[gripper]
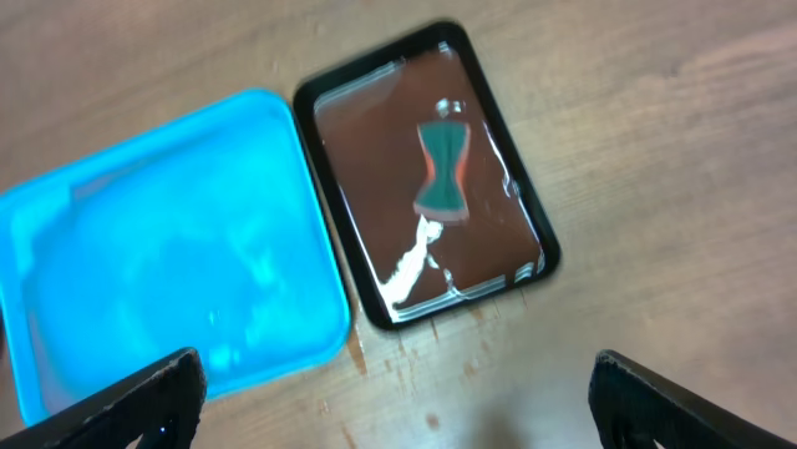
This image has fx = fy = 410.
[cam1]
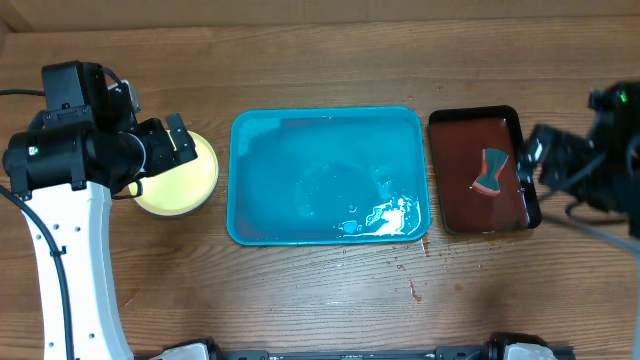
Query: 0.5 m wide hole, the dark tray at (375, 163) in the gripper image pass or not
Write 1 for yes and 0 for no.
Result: 1
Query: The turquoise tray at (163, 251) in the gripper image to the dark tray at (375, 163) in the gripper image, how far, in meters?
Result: 0.268 m.
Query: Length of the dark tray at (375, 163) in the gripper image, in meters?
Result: 0.284 m.
